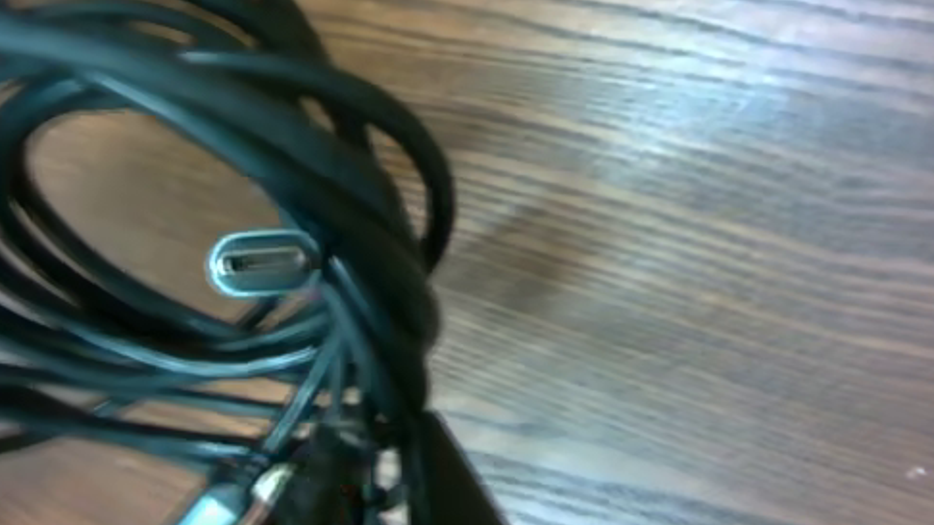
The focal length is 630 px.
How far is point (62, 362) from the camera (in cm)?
12.1
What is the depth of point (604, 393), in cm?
18.6
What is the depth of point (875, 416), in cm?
15.8
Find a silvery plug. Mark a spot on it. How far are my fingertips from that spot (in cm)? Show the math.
Where the fingertips would meet: at (395, 441), depth ~ 9.5 cm
Silvery plug: at (260, 262), depth ~ 10.1 cm
Ahead = object depth - fingertip depth = 10.1 - 9.5 = 0.6 cm
Right of the fingertips ~ -2.2 cm
Down from the fingertips ~ -2.7 cm
Straight-line distance = sqrt(ahead**2 + right**2 + down**2) = sqrt(0.6**2 + (-2.2)**2 + (-2.7)**2) = 3.5 cm
